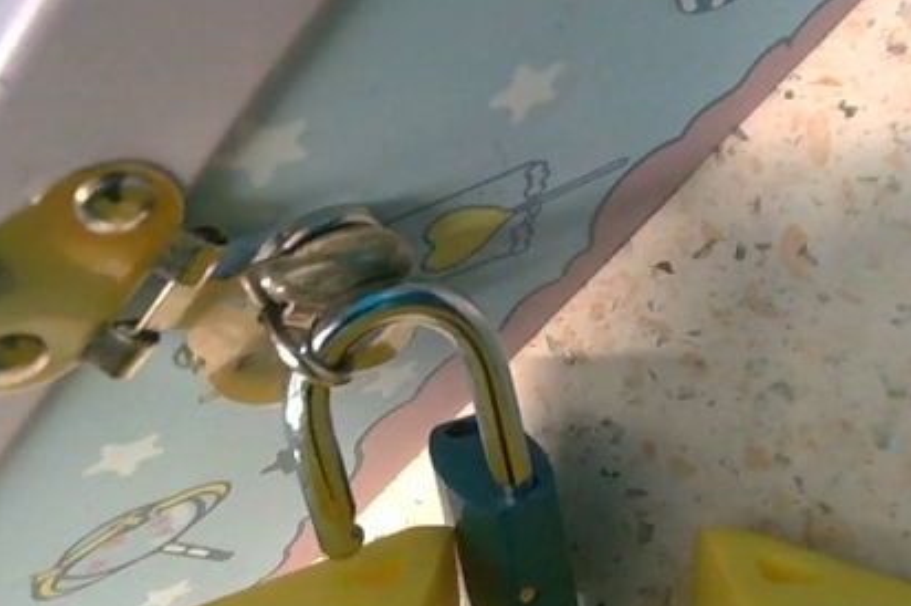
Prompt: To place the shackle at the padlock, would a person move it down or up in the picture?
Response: down

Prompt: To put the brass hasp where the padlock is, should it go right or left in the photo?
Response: right

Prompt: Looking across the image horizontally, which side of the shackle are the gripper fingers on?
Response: right

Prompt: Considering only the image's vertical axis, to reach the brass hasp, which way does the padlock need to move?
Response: up

